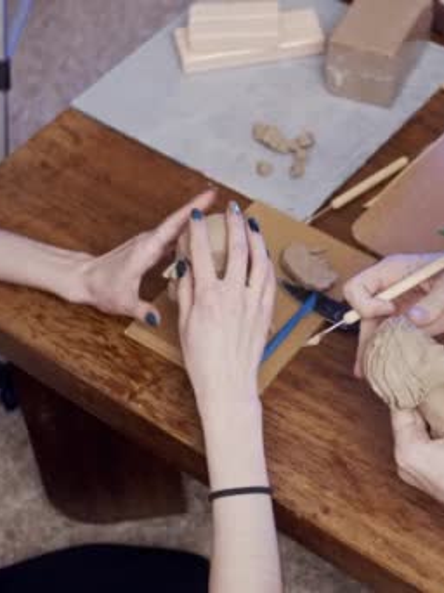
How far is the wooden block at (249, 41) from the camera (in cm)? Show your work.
Opposite edges: (174, 40), (319, 19)
True span across the view ≈ 18.0 cm
Span in pixels = sqrt((319 - 174)^2 + (40 - 19)^2) = 147 px
Focal length ≈ 1010 px
Distance from the camera = focal length * true span / span in pixels = 1010 * 18.0 / 147 = 123.7 cm
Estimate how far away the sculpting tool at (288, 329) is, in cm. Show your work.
Opposite edges: (318, 293), (260, 362)
True span across the view ≈ 8.9 cm
Span in pixels = sqrt((318 - 260)^2 + (362 - 293)^2) = 90 px
Distance from the camera = focal length * true span / span in pixels = 1010 * 8.9 / 90 = 99.9 cm
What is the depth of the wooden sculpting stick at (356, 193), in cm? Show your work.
Opposite edges: (305, 223), (409, 158)
True span across the view ≈ 13.7 cm
Span in pixels = sqrt((409 - 305)^2 + (223 - 158)^2) = 123 px
Distance from the camera = focal length * true span / span in pixels = 1010 * 13.7 / 123 = 112.5 cm
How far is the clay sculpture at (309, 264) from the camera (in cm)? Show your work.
Opposite edges: (281, 257), (338, 277)
True span across the view ≈ 6.2 cm
Span in pixels = sqrt((338 - 281)^2 + (277 - 257)^2) = 60 px
Distance from the camera = focal length * true span / span in pixels = 1010 * 6.2 / 60 = 104.4 cm
